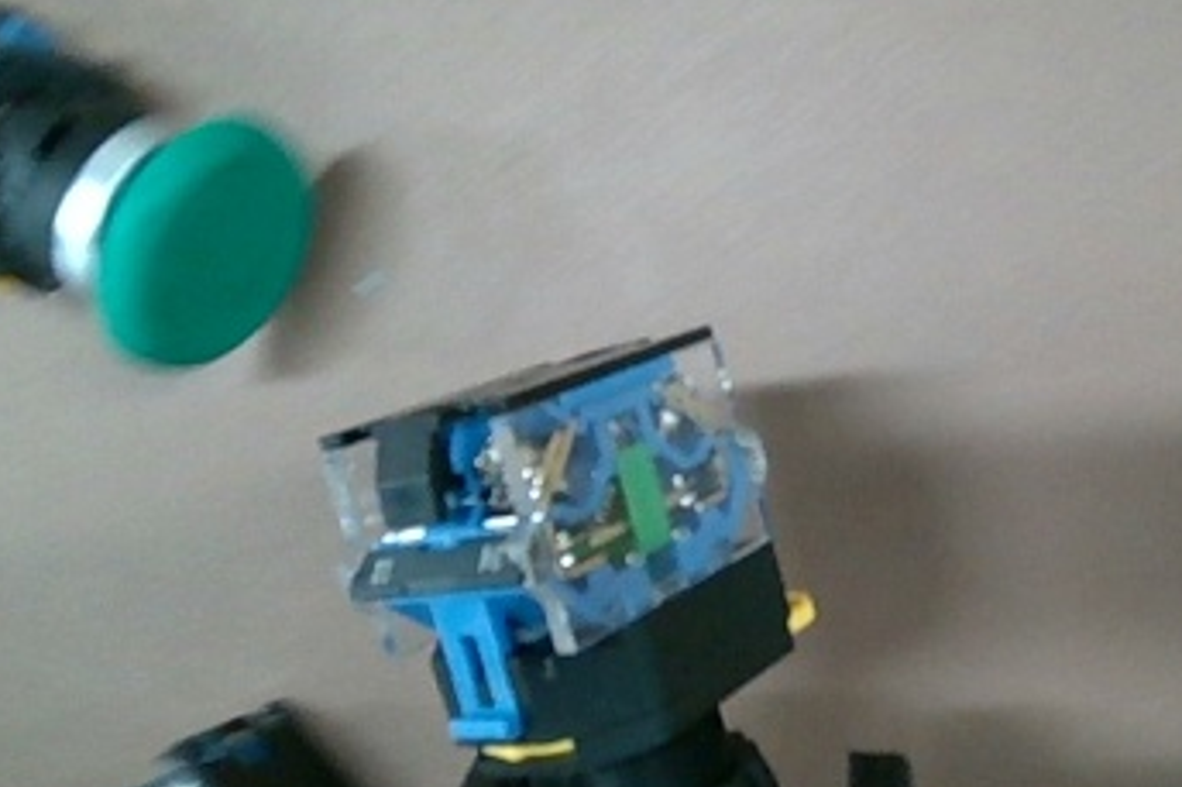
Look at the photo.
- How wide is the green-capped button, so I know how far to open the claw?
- 0.035 m
